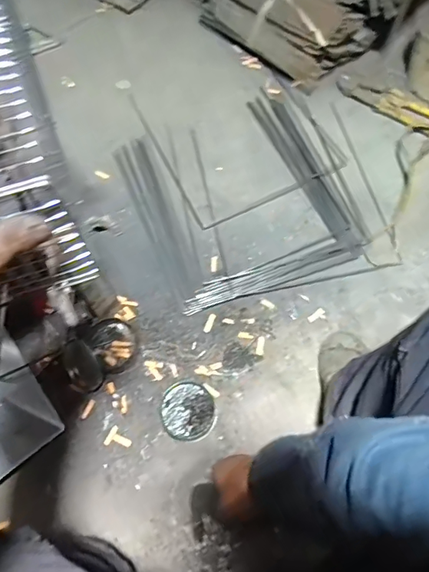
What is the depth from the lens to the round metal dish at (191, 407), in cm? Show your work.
Opposite edges: (188, 380), (188, 441)
Actual span across the view ≈ 10.8 cm
Span in pixels = 441 − 380 = 61 px
Focal length ≈ 460 px
Depth = focal length × actual span ÷ span in pixels = 460 × 10.8 ÷ 61 = 81.4 cm
